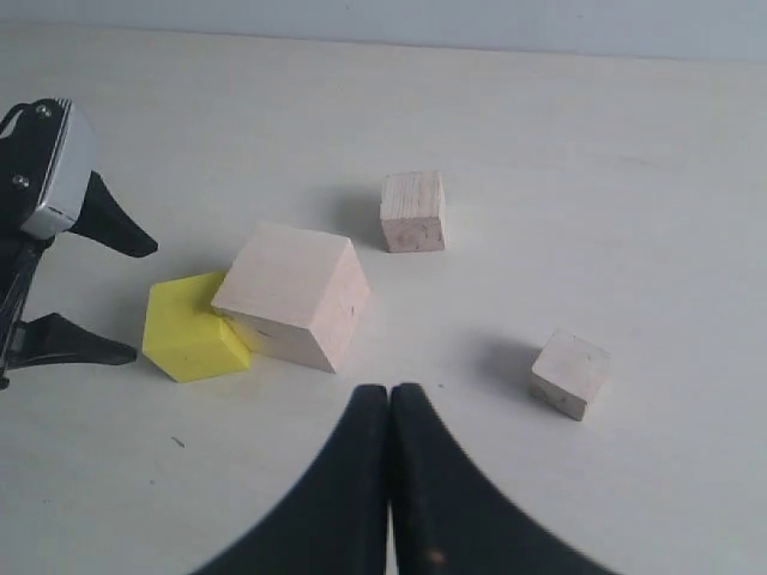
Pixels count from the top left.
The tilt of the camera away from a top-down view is 33 deg.
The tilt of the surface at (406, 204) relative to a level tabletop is 1 deg.
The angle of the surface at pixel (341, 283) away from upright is 1 deg.
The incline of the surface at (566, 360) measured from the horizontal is 1 deg.
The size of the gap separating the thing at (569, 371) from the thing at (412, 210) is 13 cm.
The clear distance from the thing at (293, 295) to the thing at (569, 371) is 14 cm.
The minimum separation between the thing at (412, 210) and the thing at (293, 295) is 4 cm.
